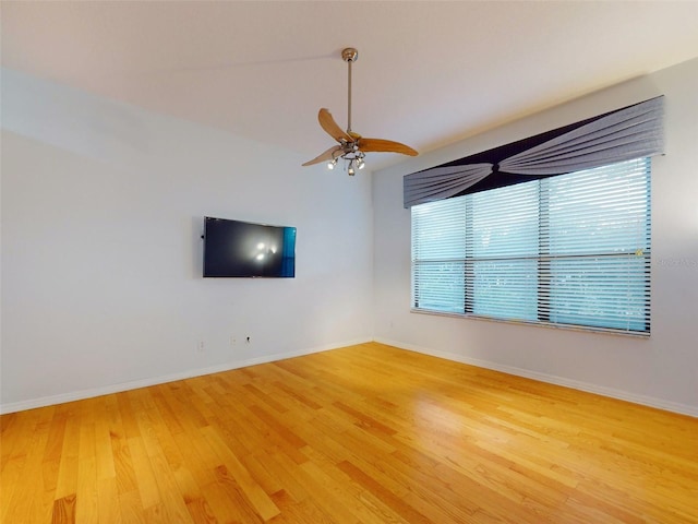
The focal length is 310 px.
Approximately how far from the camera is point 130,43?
2303 millimetres

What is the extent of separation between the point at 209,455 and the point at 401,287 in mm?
3484

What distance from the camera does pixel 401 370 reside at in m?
3.70

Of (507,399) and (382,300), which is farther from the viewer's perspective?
(382,300)

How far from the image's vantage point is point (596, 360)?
300cm

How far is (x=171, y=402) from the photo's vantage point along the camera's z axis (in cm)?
281

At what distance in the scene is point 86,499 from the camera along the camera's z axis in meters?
1.59

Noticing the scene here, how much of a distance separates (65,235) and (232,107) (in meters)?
1.99

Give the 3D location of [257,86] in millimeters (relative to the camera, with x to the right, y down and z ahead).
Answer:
(-848, -1629, 2855)

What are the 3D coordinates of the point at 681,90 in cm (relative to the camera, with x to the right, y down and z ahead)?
(282, -146, 261)

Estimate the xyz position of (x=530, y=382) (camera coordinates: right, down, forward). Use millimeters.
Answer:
(1951, 1294, 3295)

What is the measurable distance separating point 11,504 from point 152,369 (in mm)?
1740

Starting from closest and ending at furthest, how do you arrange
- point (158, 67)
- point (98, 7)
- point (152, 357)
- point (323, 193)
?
1. point (98, 7)
2. point (158, 67)
3. point (152, 357)
4. point (323, 193)

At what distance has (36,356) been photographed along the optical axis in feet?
8.84

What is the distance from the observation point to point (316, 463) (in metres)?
1.89

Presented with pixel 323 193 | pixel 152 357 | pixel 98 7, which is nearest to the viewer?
pixel 98 7

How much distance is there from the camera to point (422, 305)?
4637mm

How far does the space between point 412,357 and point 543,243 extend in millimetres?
2170

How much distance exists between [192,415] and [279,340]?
1686 millimetres

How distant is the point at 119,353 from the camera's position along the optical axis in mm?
3055

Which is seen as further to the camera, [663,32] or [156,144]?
[156,144]

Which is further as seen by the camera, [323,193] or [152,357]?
[323,193]

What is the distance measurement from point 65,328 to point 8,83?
216 centimetres
